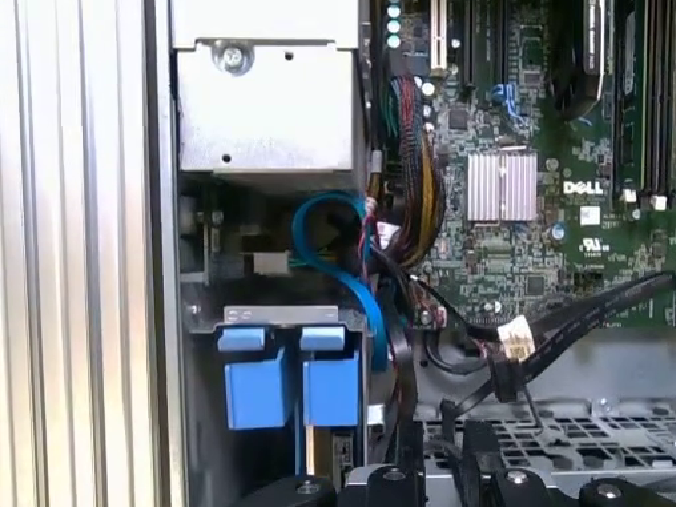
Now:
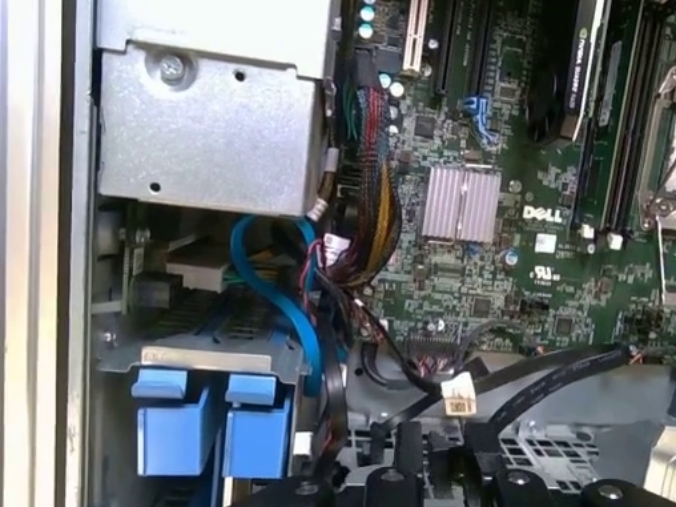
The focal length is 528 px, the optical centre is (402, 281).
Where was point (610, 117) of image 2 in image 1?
[634, 84]
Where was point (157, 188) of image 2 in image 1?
[228, 159]
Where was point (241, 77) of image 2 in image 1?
[290, 57]
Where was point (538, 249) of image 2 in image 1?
[583, 222]
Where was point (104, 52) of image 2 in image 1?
[178, 51]
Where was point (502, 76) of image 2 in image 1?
[524, 64]
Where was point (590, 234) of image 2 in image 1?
[632, 198]
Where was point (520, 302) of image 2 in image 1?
[573, 276]
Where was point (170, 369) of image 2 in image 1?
[250, 327]
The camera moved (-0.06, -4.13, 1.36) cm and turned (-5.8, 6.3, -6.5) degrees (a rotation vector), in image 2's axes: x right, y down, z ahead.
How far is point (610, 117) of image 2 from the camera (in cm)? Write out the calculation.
In image 1: (634, 84)
Lens distortion: small
Without the rotation = (634, 84) rotated by (5.8, -6.3, 6.5) degrees = (599, 56)
Parallax in y = 56 - 117 = -61 px
Pixels from centre = 56 - 281 = -225 px
Depth = (focal length * move down - pixels from centre * move ahead) / parallax = (528 * (-4.13) - (-225) * 1.36) / (-61) = (-2180.64 - (-306)) / (-61) = -1874.64 / (-61) = 30.7 cm
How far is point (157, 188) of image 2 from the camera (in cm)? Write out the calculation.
In image 1: (228, 159)
Lens distortion: small
Without the rotation = (228, 159) rotated by (5.8, -6.3, 6.5) degrees = (174, 70)
Parallax in y = 70 - 188 = -118 px
Pixels from centre = 70 - 281 = -211 px
Depth = (focal length * move down - pixels from centre * move ahead) / parallax = (528 * (-4.13) - (-211) * 1.36) / (-118) = (-2180.64 - (-286.96)) / (-118) = -1893.68 / (-118) = 16.0 cm
